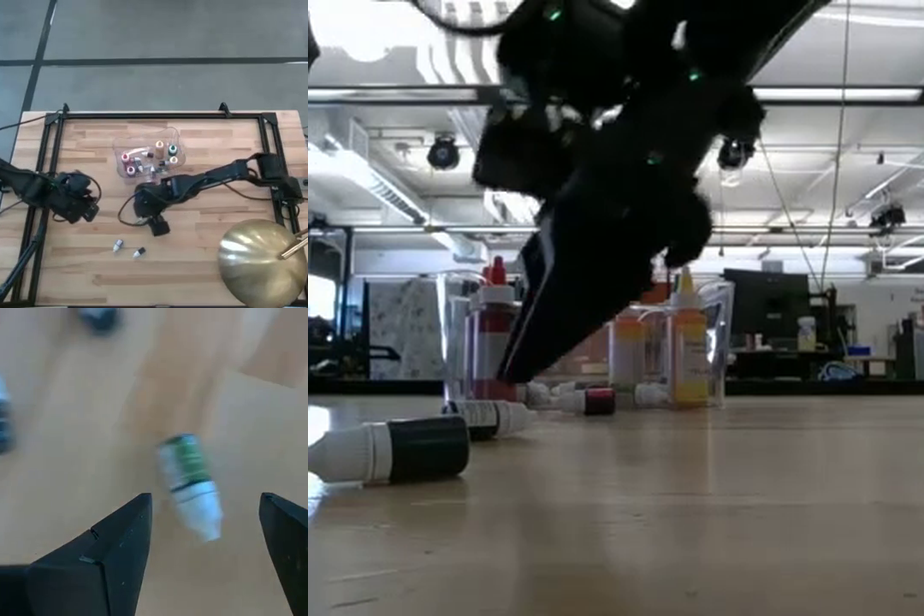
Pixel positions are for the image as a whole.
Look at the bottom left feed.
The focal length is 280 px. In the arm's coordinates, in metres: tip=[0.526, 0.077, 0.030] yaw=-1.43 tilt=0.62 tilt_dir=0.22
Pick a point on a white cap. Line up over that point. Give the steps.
White cap: at (200, 510)
Going straight down, the gripper lands at: (211, 512)
Offset right in the image ≈ -0.005 m
Offset up in the image ≈ 0.001 m
Image right, in the arm's axes = (cos(yaw), sin(yaw)) = (cos(-1.43), sin(-1.43)) = (0.140, -0.990)
Image up, in the arm's axes = (-sin(yaw), cos(yaw)) = (0.990, 0.140)
Move = offset right · image right + offset up · image up = -0.005 · (0.140, -0.990) + 0.001 · (0.990, 0.140) = (0.000, 0.005) m
Target = tip + move = (0.526, 0.077) + (0.000, 0.005) = (0.526, 0.082) m
Distance to move = √(0.000² + 0.005²) = 0.005 m
Lined up already (within 0.02 m)? 0.005 < 0.02, so yes
